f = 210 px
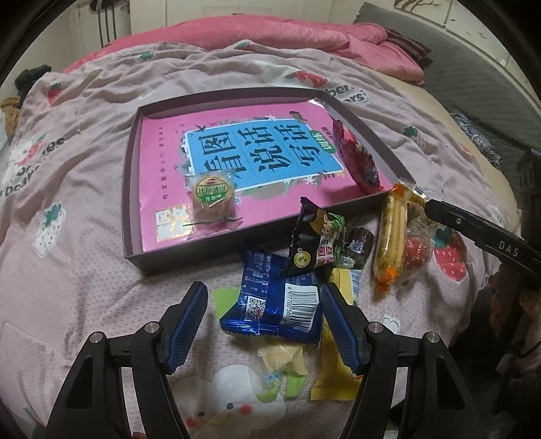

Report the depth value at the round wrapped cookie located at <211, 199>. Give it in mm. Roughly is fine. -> It's 153 millimeters away.
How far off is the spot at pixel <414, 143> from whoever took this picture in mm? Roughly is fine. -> 300 millimeters from the camera.
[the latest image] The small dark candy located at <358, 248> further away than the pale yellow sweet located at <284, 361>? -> yep
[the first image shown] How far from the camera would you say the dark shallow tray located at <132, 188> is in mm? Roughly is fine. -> 159 millimeters, roughly.
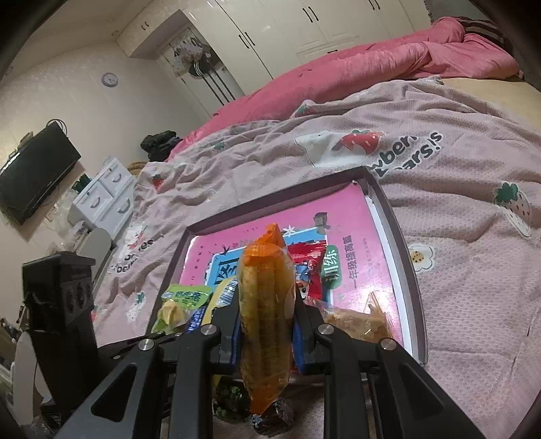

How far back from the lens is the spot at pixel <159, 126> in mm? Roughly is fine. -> I'd estimate 2066 millimeters.
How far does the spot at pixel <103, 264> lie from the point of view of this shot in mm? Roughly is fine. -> About 987 millimeters.
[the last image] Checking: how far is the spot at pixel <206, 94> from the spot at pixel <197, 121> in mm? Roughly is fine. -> Roughly 486 millimeters.
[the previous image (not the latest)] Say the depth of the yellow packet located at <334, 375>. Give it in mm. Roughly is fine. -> Depth: 110 millimeters.
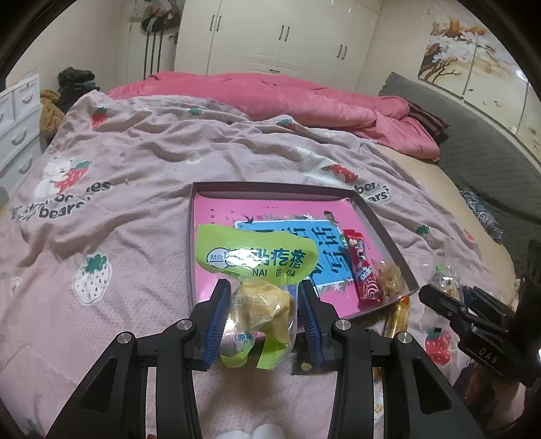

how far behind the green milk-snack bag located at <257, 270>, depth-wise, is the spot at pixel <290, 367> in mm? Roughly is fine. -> by 61 millimeters
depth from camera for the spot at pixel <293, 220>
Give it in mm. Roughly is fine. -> Approximately 321 millimeters.
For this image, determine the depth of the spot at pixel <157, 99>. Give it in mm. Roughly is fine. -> Depth: 437 millimeters.
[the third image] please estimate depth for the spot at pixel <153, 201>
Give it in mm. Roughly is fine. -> It's about 268 millimeters away.
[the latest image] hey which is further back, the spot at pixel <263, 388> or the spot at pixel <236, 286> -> The spot at pixel <263, 388> sits farther back.
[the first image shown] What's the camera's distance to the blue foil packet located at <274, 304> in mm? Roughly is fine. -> Looks like 115 millimeters.
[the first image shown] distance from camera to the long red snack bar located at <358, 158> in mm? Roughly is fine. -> Somewhere near 161 millimeters.
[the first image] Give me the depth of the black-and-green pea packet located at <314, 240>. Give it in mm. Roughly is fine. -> It's about 133 millimeters away.
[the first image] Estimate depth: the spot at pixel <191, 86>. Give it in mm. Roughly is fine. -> 277 millimeters or so.
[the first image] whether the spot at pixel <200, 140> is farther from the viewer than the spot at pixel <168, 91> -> nope
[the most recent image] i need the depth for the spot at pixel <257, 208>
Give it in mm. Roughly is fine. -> That's 320 millimeters.
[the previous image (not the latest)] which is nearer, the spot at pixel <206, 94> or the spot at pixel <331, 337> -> Pretty sure it's the spot at pixel <331, 337>.
